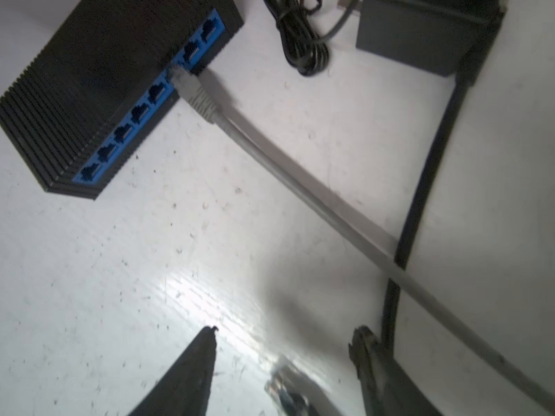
1. The grey plug at pixel <190, 84> — depth? Answer in mm.
126 millimetres
2. Kindly provide the distance between the grey plug at pixel <190, 84> and pixel <128, 198>. Answer in mm.
77 millimetres
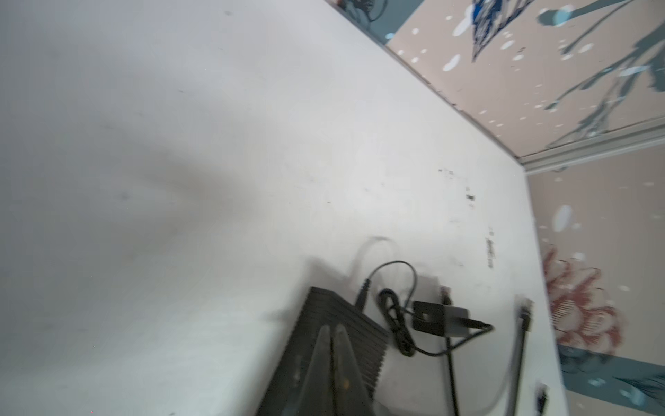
3. The small black adapter at pixel <439, 319> — depth? Answer in mm.
214 millimetres
4. Kindly provide the distance between pixel <568, 309> and the small black adapter at pixel <439, 319>. Answer in mm.
580 millimetres
